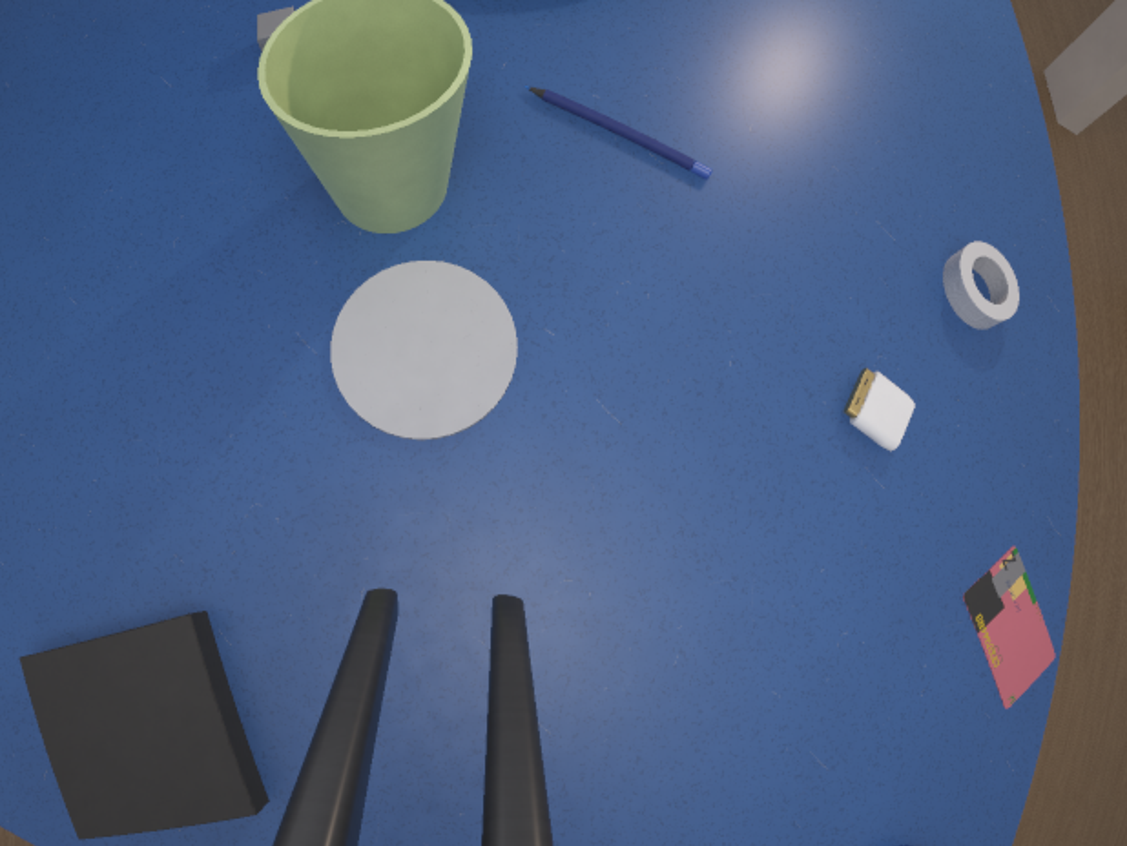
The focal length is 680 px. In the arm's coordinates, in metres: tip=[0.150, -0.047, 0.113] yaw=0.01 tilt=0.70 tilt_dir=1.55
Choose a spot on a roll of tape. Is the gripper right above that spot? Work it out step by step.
Roll of tape: at (992, 278)
Where the gripper would land if lowered vertically: (459, 580)
Gap right in the image ≈ 0.329 m
Gap up in the image ≈ 0.184 m
Image right, in the arm's axes = (cos(yaw), sin(yaw)) = (cos(0.01), sin(0.01)) = (1.000, 0.010)
Image up, in the arm's axes = (-sin(yaw), cos(yaw)) = (-0.010, 1.000)
Move = gap right × image right + gap up × image up = 0.329 × (1.000, 0.010) + 0.184 × (-0.010, 1.000) = (0.327, 0.187) m
Target = tip + move = (0.150, -0.047) + (0.327, 0.187) = (0.477, 0.140) m
Distance to move = √(0.327² + 0.187²) = 0.377 m
Lined up (within 0.02 m)? 0.377 ≥ 0.02, so no
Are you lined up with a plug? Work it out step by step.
Plug: at (879, 409)
Where the gripper would land if lowered vertically: (459, 580)
Gap right in the image ≈ 0.218 m
Gap up in the image ≈ 0.091 m
Image right, in the arm's axes = (cos(yaw), sin(yaw)) = (cos(0.01), sin(0.01)) = (1.000, 0.010)
Image up, in the arm's axes = (-sin(yaw), cos(yaw)) = (-0.010, 1.000)
Move = gap right × image right + gap up × image up = 0.218 × (1.000, 0.010) + 0.091 × (-0.010, 1.000) = (0.217, 0.093) m
Target = tip + move = (0.150, -0.047) + (0.217, 0.093) = (0.367, 0.046) m
Distance to move = √(0.217² + 0.093²) = 0.236 m
Lined up (within 0.02 m)? 0.236 ≥ 0.02, so no
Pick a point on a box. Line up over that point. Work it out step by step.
Box: at (144, 730)
Where the gripper would land if lowered vertically: (459, 580)
Gap right in the image ≈ -0.147 m
Gap up in the image ≈ -0.084 m
Image right, in the arm's axes = (cos(yaw), sin(yaw)) = (cos(0.01), sin(0.01)) = (1.000, 0.010)
Image up, in the arm's axes = (-sin(yaw), cos(yaw)) = (-0.010, 1.000)
Move = gap right × image right + gap up × image up = -0.147 × (1.000, 0.010) + (-0.084) × (-0.010, 1.000) = (-0.146, -0.085) m
Target = tip + move = (0.150, -0.047) + (-0.146, -0.085) = (0.004, -0.132) m
Distance to move = √((-0.146)² + (-0.085)²) = 0.169 m
Already lined up (within 0.02 m)? 0.169 ≥ 0.02, so no
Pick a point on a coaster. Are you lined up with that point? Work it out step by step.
Coaster: at (423, 350)
Where the gripper would land if lowered vertically: (459, 580)
Gap right in the image ≈ -0.022 m
Gap up in the image ≈ 0.109 m
Image right, in the arm's axes = (cos(yaw), sin(yaw)) = (cos(0.01), sin(0.01)) = (1.000, 0.010)
Image up, in the arm's axes = (-sin(yaw), cos(yaw)) = (-0.010, 1.000)
Move = gap right × image right + gap up × image up = -0.022 × (1.000, 0.010) + 0.109 × (-0.010, 1.000) = (-0.023, 0.109) m
Target = tip + move = (0.150, -0.047) + (-0.023, 0.109) = (0.127, 0.062) m
Distance to move = √((-0.023)² + 0.109²) = 0.111 m
Lined up (within 0.02 m)? 0.111 ≥ 0.02, so no
